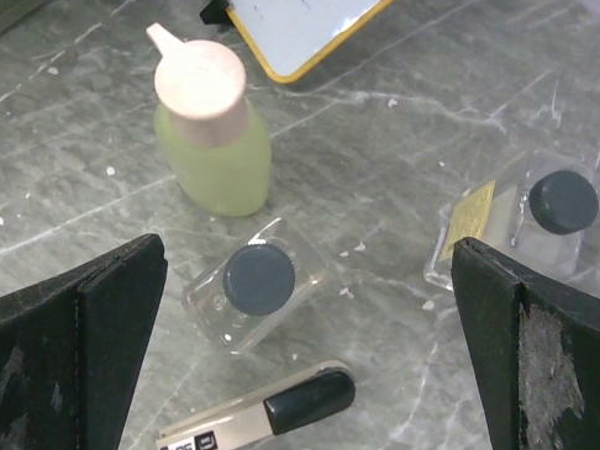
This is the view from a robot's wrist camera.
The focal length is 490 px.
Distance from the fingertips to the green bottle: 14.5 cm.
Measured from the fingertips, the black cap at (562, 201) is 18.3 cm away.
